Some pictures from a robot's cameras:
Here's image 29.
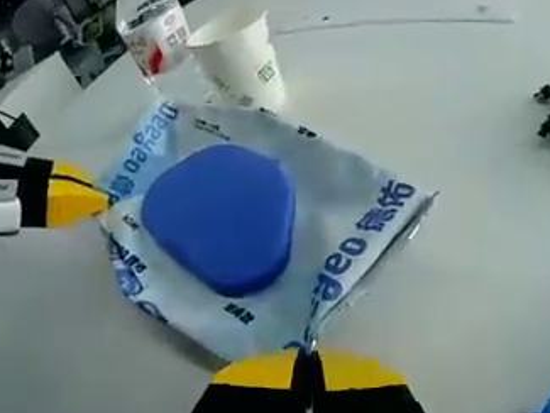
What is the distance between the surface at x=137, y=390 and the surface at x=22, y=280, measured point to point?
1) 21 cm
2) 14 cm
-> 1
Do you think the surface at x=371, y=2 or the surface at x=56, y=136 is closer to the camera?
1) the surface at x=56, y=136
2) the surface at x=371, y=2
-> 2
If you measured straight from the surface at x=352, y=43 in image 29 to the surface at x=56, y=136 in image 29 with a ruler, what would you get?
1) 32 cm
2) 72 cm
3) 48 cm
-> 3
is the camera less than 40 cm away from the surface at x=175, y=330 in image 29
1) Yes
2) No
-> 1
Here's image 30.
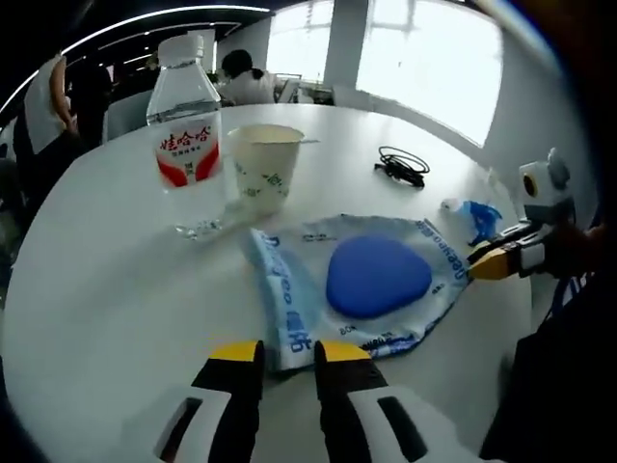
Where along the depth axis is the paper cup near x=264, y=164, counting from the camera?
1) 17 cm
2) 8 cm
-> 1
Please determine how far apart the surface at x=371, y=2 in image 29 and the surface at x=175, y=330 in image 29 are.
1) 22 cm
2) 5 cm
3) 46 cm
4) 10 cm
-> 3
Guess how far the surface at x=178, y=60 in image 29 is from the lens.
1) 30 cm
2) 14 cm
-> 1
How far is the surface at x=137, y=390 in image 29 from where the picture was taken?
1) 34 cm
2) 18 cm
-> 2
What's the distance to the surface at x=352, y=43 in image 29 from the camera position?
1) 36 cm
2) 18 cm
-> 1
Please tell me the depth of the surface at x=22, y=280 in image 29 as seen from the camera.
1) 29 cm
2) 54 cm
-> 1
